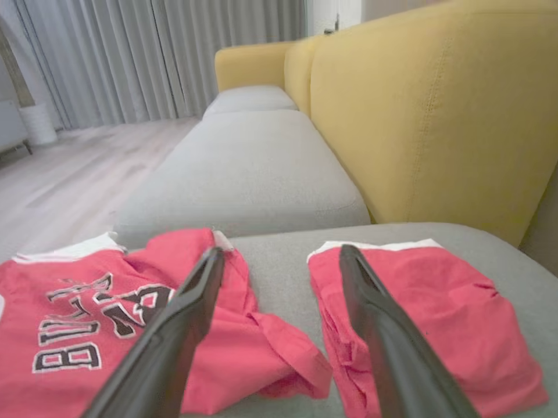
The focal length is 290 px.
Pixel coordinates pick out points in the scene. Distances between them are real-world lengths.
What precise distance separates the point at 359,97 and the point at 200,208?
1.586 feet

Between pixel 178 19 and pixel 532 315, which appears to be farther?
pixel 178 19

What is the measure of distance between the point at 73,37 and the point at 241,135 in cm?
321.2

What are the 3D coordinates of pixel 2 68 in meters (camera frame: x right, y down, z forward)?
(-2.554, -1.307, 2.616)

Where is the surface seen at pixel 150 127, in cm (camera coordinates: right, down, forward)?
(-133.6, -84.7, 304.8)

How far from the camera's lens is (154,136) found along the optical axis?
2.702 metres

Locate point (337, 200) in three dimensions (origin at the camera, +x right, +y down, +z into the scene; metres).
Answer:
(0.123, -0.017, 0.605)

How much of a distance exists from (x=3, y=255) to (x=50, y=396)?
130.0 cm

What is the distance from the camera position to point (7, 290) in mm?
330

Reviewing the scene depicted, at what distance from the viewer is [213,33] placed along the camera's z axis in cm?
311.6

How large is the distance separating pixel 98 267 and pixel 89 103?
12.221 ft

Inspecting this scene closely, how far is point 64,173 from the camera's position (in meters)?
1.955

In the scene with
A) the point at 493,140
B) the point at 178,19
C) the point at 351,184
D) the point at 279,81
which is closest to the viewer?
the point at 493,140

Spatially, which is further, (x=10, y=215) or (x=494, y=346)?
(x=10, y=215)

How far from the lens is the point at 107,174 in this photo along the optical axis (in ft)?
6.124

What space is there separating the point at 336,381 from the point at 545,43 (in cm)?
57.1

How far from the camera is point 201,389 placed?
0.199 metres

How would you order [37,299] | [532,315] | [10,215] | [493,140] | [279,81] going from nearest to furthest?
[532,315]
[37,299]
[493,140]
[10,215]
[279,81]

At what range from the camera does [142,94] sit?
3292 mm

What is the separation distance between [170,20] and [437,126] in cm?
339.5

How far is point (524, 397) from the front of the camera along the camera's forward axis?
0.632ft

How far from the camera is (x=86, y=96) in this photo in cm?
324.3

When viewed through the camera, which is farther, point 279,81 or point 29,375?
point 279,81
